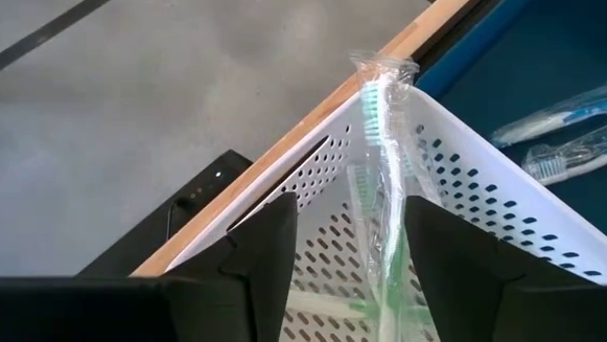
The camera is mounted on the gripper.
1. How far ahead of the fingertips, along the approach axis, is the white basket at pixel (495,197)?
About 49 mm along the axis.
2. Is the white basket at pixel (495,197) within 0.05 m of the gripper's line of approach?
No.
